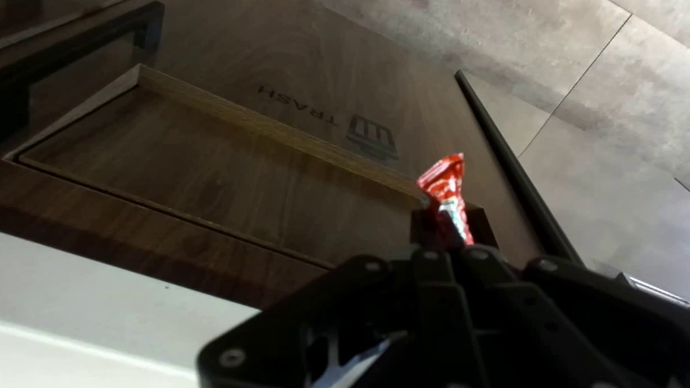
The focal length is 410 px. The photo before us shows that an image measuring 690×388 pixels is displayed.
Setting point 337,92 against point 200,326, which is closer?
point 200,326

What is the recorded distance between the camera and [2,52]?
0.916 feet

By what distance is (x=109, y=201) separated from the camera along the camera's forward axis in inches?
8.87

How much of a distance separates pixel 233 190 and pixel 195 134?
0.071m

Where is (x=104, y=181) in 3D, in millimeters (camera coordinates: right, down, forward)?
(-136, -7, 238)

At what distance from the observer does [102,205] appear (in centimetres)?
22.2

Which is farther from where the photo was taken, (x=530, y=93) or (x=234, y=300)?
(x=530, y=93)

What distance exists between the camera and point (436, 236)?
14.1 cm

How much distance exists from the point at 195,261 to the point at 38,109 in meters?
0.143

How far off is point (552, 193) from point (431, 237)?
43.0cm

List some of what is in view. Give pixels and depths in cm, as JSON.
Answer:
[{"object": "dark handle", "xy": [84, 49], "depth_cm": 27.3}, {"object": "recessed slanted panel", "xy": [215, 174], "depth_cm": 29.3}]

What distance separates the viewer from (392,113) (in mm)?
506

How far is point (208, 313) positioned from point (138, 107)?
20.8 cm

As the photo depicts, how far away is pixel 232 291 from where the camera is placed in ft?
0.698

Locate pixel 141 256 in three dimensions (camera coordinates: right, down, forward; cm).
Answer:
(-10.1, 3.1, 20.7)

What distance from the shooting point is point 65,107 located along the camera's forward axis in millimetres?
268

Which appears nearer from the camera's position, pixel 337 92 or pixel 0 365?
pixel 0 365

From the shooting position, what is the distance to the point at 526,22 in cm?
85.8
